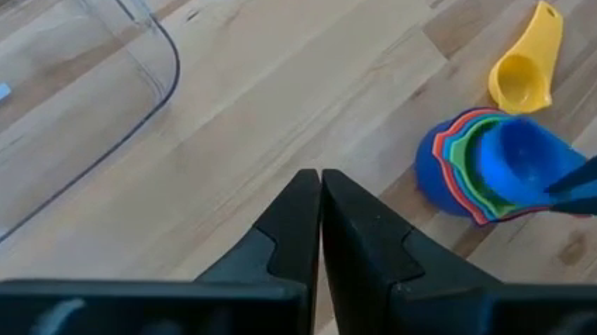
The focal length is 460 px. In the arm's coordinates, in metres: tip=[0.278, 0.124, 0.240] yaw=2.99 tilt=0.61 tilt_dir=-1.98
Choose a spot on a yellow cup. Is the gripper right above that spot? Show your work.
Yellow cup: pixel (521, 73)
Where the gripper would land: (239, 215)
Offset right in the picture ≈ 0.248 m
Offset up in the picture ≈ 0.123 m
Picture right, in the arm's axes = (cos(yaw), sin(yaw)) = (cos(2.99), sin(2.99)) = (-0.989, 0.151)
Picture up, in the arm's axes = (-sin(yaw), cos(yaw)) = (-0.151, -0.989)
Move = offset right × picture right + offset up × picture up = 0.248 × (-0.989, 0.151) + 0.123 × (-0.151, -0.989) = (-0.264, -0.084) m
Target = tip + move = (0.278, 0.124) + (-0.264, -0.084) = (0.014, 0.040) m
Distance to move = √((-0.264)² + (-0.084)²) = 0.277 m
Lined up (within 0.02 m)? 0.277 ≥ 0.02, so no
